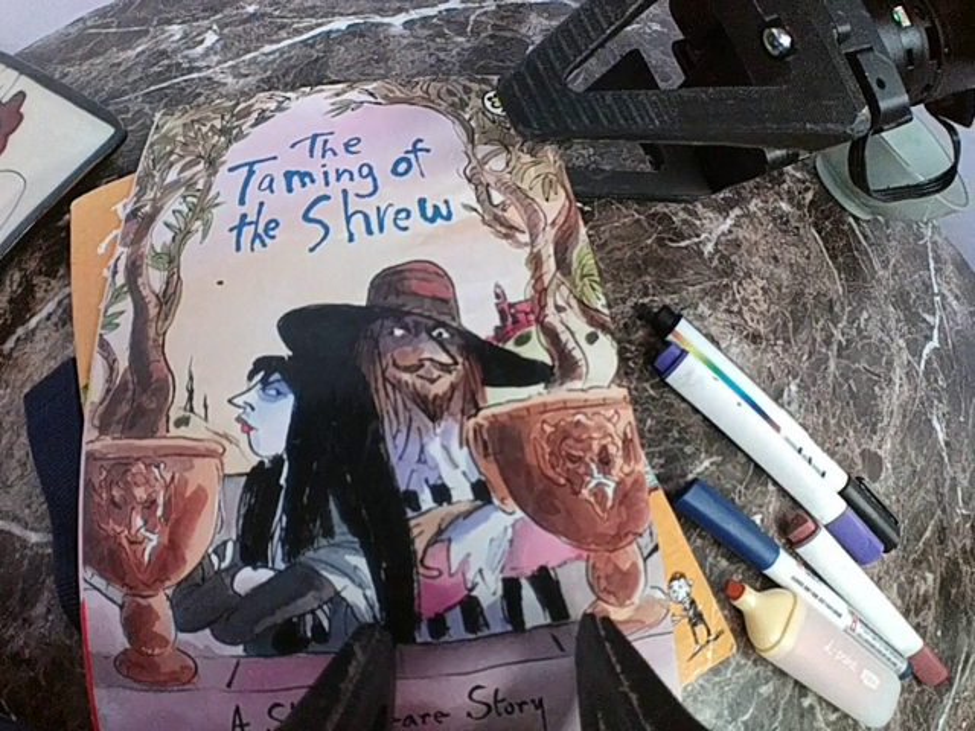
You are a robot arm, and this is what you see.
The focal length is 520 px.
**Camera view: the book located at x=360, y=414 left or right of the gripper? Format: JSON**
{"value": "left"}

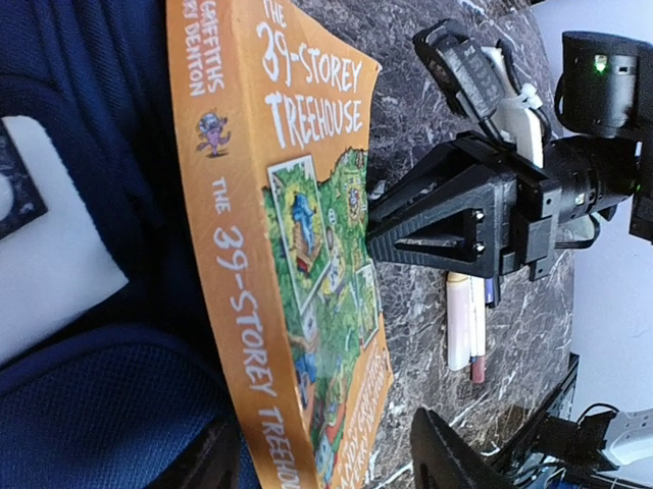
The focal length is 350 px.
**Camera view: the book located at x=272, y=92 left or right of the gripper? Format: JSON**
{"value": "left"}

